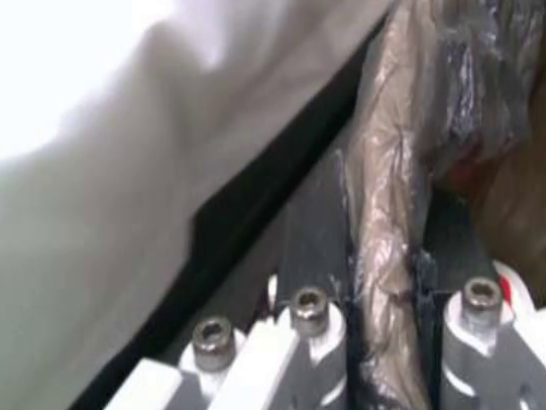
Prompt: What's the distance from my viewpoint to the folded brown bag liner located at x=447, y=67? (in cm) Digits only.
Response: 12.4

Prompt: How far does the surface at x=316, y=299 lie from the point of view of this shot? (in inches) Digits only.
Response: 4.0

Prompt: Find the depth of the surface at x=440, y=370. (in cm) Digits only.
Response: 10.6

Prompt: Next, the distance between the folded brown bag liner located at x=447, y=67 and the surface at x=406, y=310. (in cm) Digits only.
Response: 5.2

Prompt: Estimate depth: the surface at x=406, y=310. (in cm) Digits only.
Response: 10.3

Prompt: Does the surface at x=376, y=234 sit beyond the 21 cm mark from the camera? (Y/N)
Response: N

